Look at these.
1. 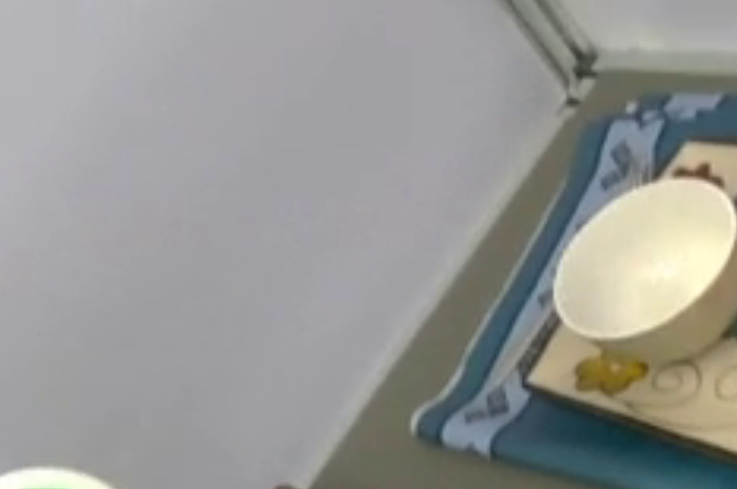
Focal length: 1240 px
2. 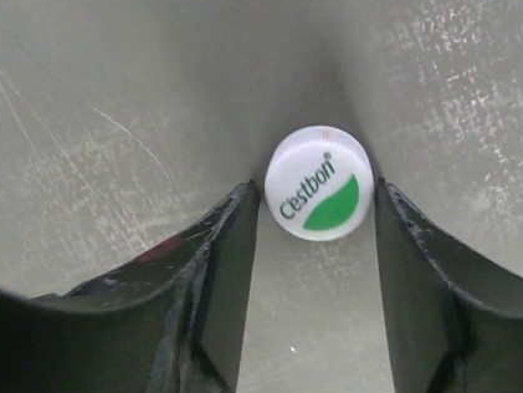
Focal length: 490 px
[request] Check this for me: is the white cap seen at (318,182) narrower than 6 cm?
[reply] yes
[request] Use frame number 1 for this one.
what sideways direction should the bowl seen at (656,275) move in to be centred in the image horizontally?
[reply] left
